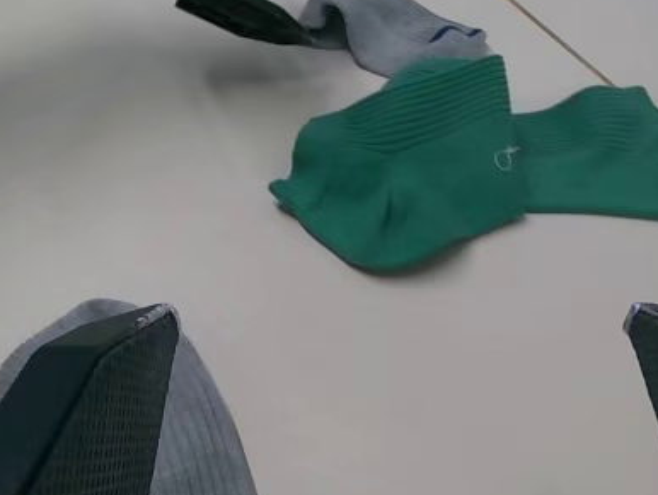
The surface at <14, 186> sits 32.1 cm from the camera.
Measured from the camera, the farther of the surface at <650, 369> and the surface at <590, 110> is the surface at <590, 110>.
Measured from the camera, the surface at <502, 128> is 30.2 cm away.
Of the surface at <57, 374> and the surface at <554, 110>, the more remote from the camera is the surface at <554, 110>.
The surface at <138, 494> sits 8.5 cm from the camera.
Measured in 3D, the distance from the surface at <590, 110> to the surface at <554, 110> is 1.9 cm.
